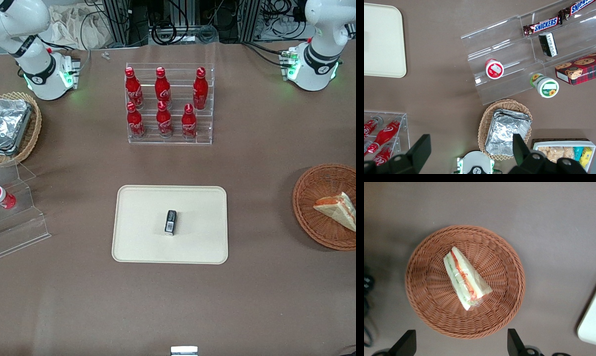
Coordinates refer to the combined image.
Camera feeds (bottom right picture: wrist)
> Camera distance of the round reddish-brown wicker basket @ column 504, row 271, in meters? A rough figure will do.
0.42 meters
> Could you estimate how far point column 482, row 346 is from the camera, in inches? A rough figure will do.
19 inches
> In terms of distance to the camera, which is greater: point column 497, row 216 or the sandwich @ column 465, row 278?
point column 497, row 216
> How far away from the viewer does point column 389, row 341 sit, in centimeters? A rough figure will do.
49 centimeters
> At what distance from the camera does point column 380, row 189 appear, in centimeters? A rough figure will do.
39 centimeters
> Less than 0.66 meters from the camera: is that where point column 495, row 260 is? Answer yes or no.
yes
